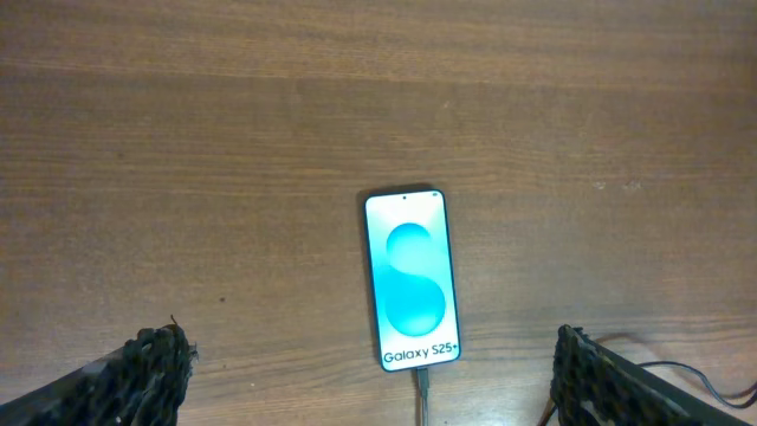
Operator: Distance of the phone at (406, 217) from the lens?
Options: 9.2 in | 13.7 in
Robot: 13.7 in
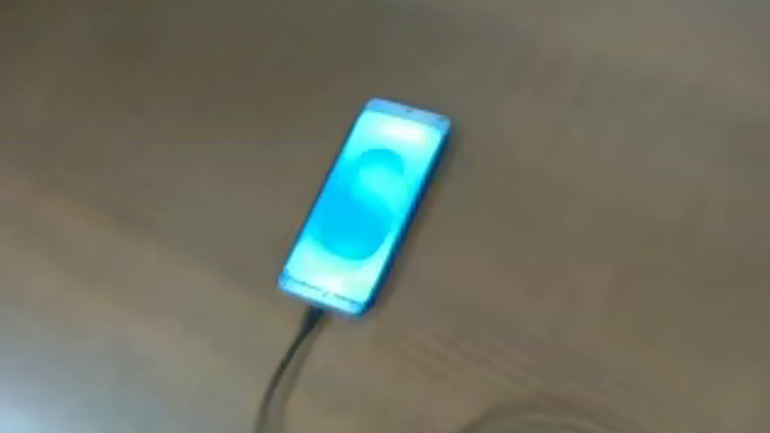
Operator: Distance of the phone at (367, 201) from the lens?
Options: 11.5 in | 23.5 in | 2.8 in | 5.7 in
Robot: 23.5 in
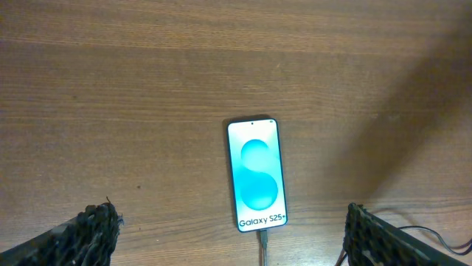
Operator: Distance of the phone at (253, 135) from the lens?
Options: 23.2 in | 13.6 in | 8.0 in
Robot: 13.6 in
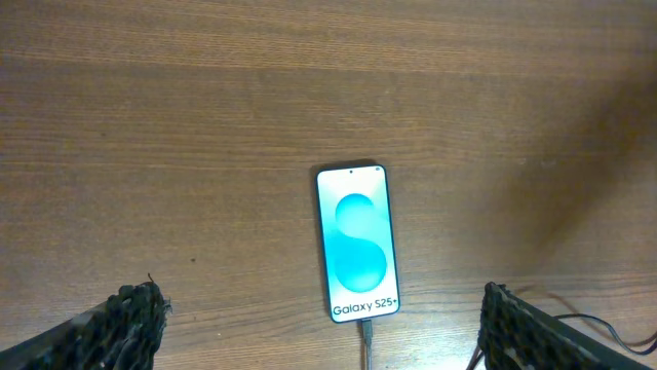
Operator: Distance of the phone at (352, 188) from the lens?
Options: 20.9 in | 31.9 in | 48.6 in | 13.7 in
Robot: 13.7 in
